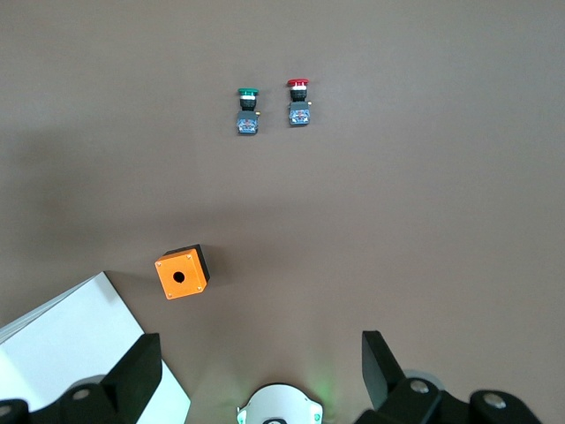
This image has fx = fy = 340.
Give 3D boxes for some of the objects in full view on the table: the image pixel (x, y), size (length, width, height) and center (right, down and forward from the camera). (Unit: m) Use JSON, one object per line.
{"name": "orange box", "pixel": [184, 271], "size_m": [0.087, 0.084, 0.064], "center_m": [-0.189, 0.109, 0.667]}

